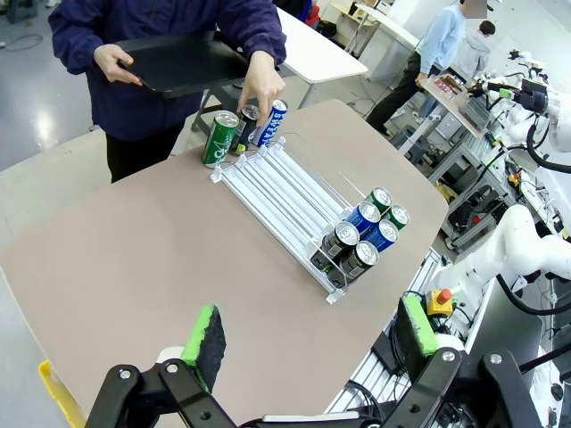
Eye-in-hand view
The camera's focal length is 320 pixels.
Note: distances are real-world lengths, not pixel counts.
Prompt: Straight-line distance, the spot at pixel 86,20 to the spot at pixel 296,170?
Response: 64.4 centimeters

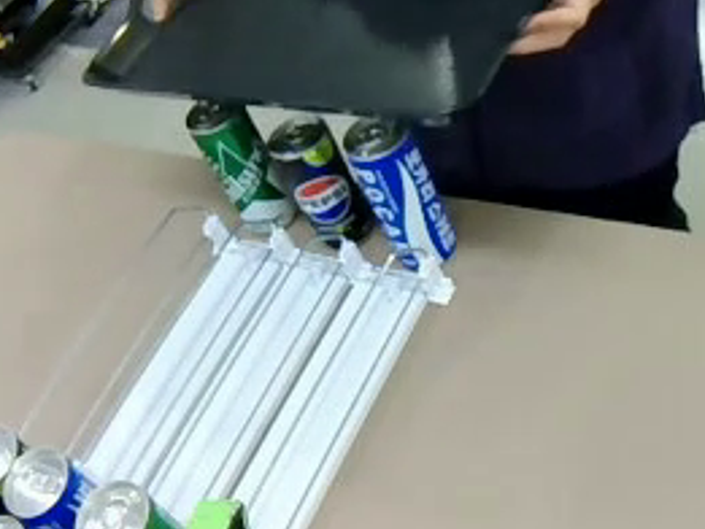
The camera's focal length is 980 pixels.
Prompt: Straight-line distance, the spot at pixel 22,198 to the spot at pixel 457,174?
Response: 49.5 centimeters

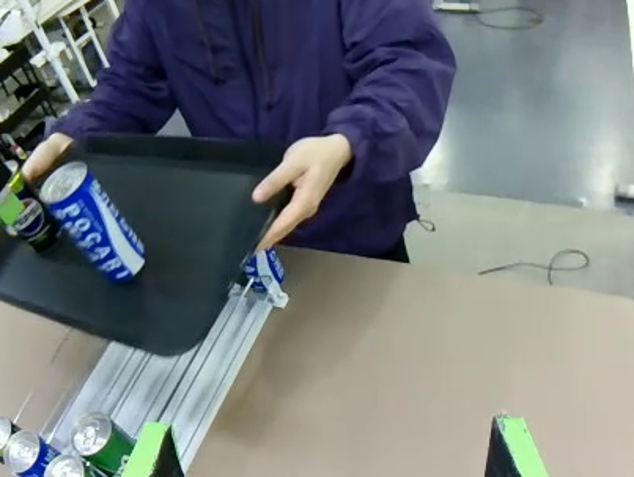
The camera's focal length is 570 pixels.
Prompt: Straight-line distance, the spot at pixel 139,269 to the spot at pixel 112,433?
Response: 17.1 centimeters

